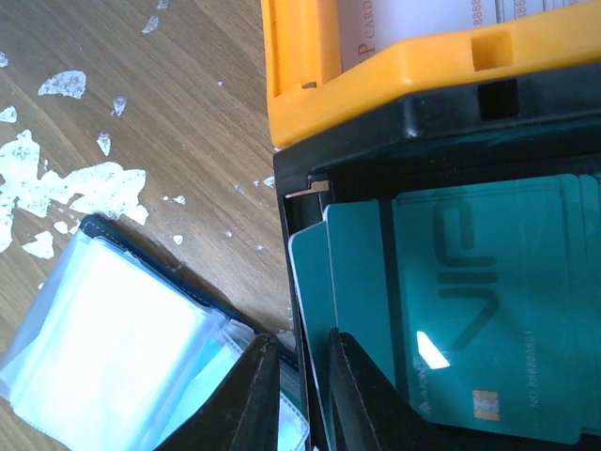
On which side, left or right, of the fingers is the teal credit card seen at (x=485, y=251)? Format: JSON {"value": "right"}
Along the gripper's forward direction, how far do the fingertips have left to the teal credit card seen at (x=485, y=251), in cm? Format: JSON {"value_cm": 4.0}
